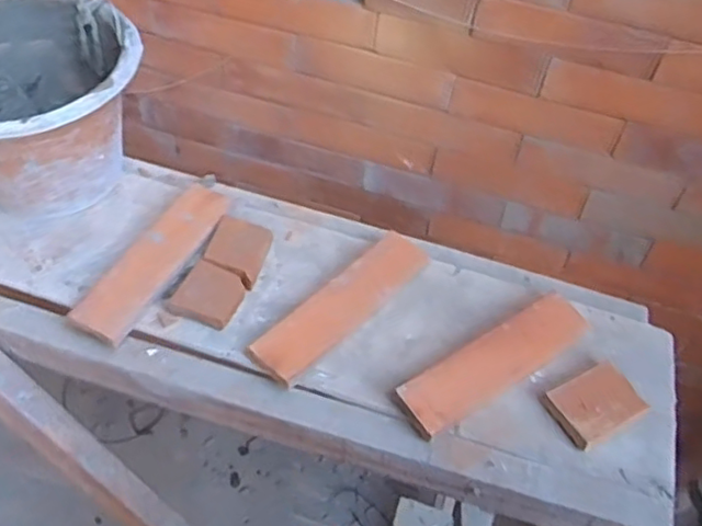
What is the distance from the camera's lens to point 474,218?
1092mm

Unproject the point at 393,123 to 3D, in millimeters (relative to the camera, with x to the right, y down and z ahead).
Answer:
(63, -210, 1016)

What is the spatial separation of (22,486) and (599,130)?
54.65 inches

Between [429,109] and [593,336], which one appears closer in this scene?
[593,336]

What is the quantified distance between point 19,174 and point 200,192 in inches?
7.63

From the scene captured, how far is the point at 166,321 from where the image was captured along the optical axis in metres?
0.701

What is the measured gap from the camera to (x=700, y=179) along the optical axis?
0.918 m

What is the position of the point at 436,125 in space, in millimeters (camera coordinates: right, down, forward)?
(125, -202, 993)

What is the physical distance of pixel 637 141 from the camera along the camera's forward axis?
0.909 metres

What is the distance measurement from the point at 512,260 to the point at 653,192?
243mm

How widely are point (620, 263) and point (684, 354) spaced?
0.268 meters

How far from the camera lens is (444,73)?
92.8cm

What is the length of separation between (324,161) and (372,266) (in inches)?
16.10

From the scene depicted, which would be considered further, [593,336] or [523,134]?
[523,134]

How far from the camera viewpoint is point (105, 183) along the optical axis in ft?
2.595

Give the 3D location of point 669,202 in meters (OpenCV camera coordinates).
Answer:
(0.451, -0.086, 0.958)

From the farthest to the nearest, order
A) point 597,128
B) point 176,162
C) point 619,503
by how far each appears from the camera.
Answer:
point 176,162, point 597,128, point 619,503

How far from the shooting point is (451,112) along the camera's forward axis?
0.968 meters

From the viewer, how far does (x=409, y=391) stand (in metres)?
0.648

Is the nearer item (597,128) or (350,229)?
(350,229)

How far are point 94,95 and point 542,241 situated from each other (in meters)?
0.701

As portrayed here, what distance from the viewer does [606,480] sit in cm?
62.8

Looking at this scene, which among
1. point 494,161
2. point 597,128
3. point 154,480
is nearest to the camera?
point 597,128
